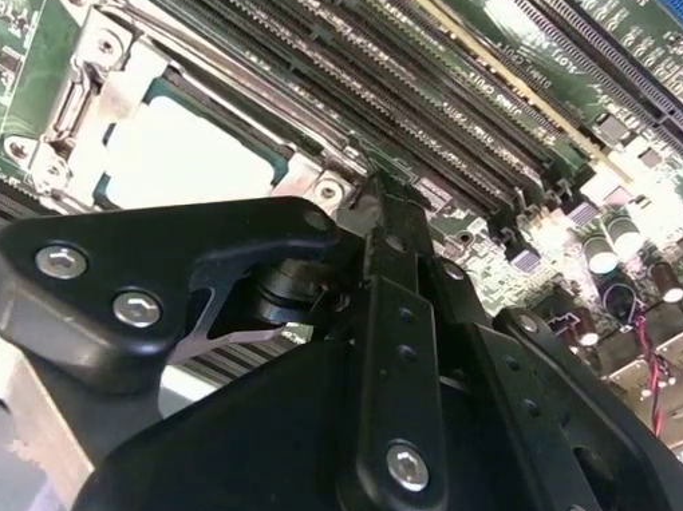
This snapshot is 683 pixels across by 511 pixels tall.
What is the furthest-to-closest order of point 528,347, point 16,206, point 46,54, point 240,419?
point 16,206
point 46,54
point 528,347
point 240,419

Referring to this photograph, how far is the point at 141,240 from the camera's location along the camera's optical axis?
0.08 meters

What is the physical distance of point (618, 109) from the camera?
0.13 metres

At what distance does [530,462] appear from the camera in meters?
0.07

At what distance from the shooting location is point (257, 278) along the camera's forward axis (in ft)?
0.35

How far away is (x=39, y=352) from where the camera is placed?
6.8cm

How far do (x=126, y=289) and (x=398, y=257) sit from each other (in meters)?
0.06

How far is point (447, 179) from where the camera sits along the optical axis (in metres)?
0.15

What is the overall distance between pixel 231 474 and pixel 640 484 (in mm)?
66

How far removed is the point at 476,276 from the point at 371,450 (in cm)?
11.9

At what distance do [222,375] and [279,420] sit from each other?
153 millimetres

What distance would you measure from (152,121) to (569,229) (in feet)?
0.38

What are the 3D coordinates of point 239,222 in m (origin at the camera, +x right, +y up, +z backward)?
(-0.019, 0.006, -0.097)

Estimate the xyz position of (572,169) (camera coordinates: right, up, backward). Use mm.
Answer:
(62, 23, -140)

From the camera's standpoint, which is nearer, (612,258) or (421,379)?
(421,379)

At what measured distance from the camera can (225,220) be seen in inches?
3.78

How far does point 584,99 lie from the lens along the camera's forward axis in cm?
13.4

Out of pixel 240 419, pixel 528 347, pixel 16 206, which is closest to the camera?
pixel 240 419

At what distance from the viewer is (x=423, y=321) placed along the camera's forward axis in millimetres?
92

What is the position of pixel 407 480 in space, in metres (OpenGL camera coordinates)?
(0.008, -0.026, -0.062)

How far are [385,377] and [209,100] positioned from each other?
97 mm

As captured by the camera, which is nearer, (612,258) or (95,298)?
(95,298)

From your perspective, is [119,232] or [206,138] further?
[206,138]
